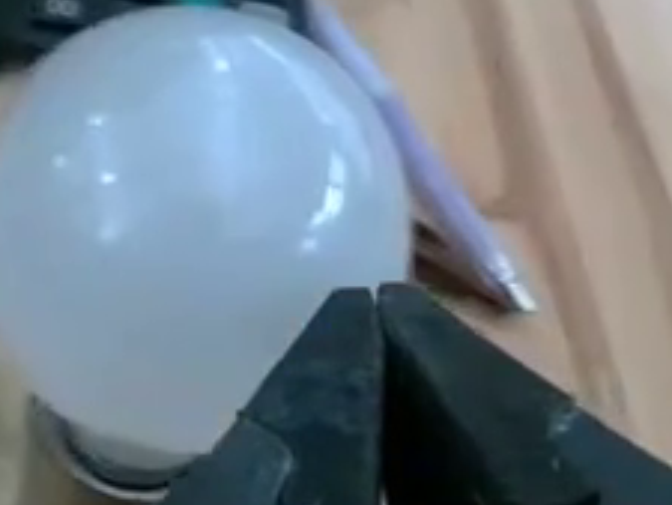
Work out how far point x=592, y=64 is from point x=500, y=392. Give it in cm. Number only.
33
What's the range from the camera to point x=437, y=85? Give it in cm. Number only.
35
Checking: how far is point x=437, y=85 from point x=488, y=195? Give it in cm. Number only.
5
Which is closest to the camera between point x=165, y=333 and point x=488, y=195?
point x=165, y=333
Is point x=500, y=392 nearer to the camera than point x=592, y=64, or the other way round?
point x=500, y=392
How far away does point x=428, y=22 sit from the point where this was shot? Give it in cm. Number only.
37
